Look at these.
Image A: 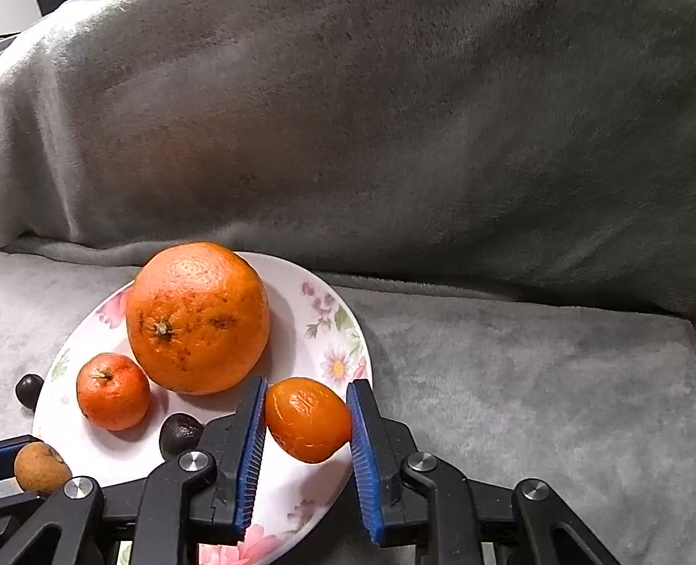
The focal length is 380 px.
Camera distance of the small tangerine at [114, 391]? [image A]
Approximately 15.1cm.
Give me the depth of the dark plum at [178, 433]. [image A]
Approximately 14.4cm.
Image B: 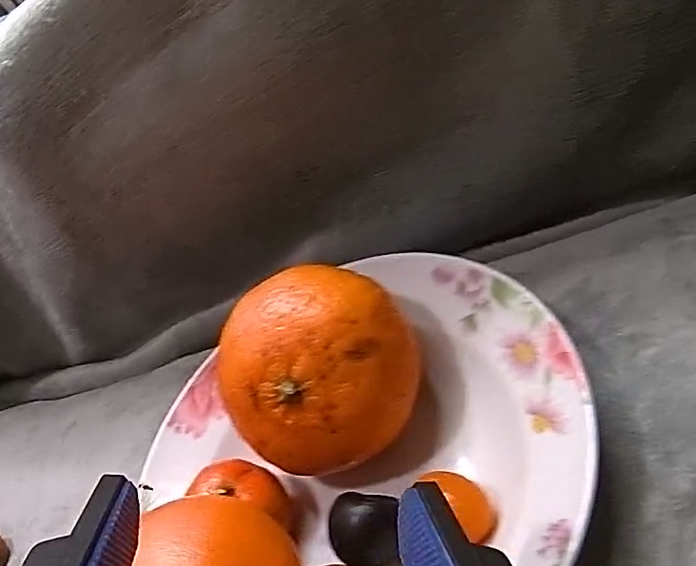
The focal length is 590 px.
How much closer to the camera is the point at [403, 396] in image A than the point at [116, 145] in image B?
5.0cm.
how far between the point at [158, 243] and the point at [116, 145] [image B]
Approximately 5.8cm.
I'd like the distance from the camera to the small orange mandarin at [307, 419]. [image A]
Approximately 10.3cm.
